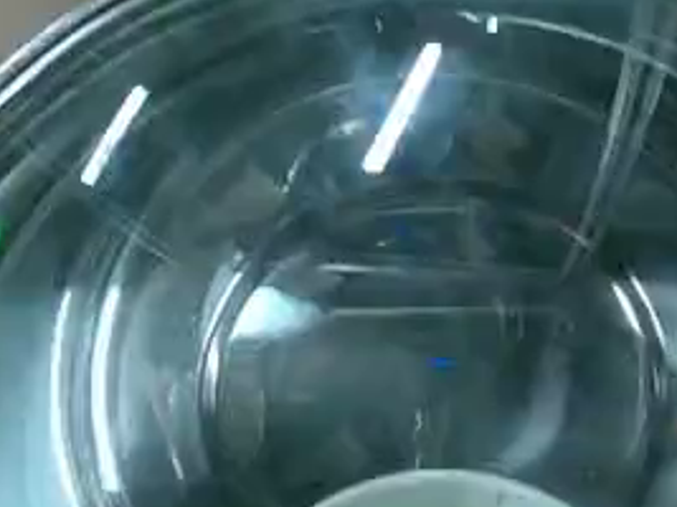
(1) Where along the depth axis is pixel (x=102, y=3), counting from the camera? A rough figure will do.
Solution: That's 17 cm.
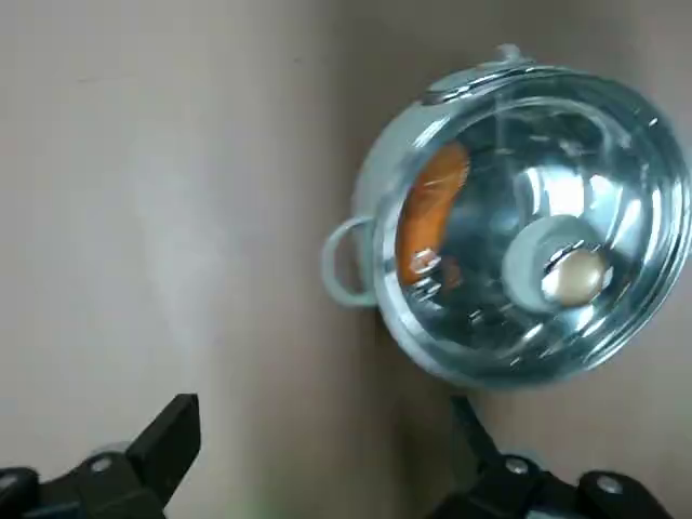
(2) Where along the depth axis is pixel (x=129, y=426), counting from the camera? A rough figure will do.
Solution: That's 48 cm.
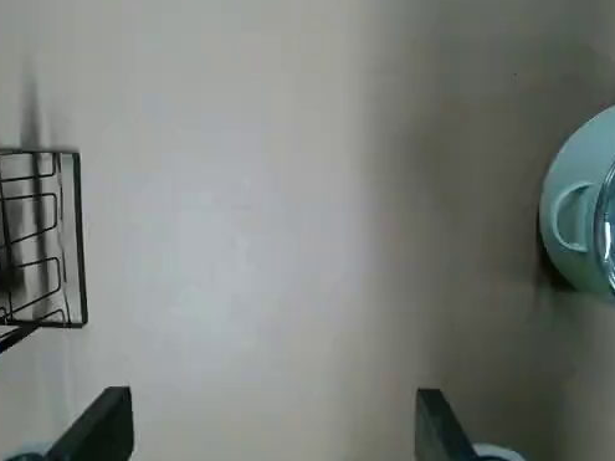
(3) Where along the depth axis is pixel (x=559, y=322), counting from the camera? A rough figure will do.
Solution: That's 63 cm.
